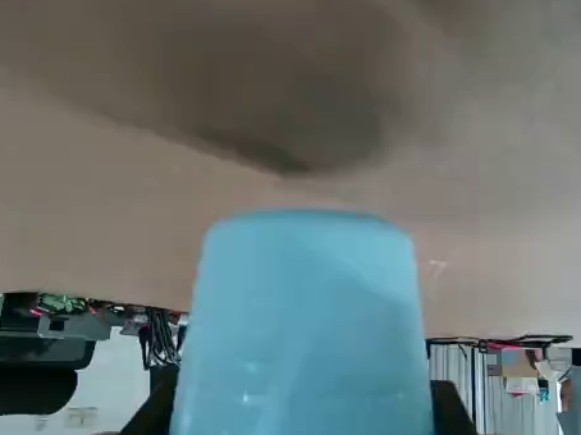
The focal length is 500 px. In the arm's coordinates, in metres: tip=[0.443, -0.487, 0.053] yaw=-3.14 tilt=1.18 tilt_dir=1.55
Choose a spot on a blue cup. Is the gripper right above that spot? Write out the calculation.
Blue cup: at (298, 366)
Where the gripper would land: (324, 192)
Error right in the picture: about 0.001 m
Error up in the picture: about 0.057 m, ignoring height (the point only appears below the landing spot because of the viewpoint)
Picture right, in the arm's axes = (cos(yaw), sin(yaw)) = (cos(-3.14), sin(-3.14)) = (-1.000, -0.002)
Picture up, in the arm's axes = (-sin(yaw), cos(yaw)) = (0.002, -1.000)
Move = error right * picture right + error up * picture up = 0.001 * (-1.000, -0.002) + 0.057 * (0.002, -1.000) = (-0.001, -0.057) m
Target = tip + move = (0.443, -0.487) + (-0.001, -0.057) = (0.442, -0.544) m
Distance to move = sqrt((-0.001)^2 + (-0.057)^2) = 0.057 m
Lined up (within 0.02 m)? 0.057 >= 0.02, so no
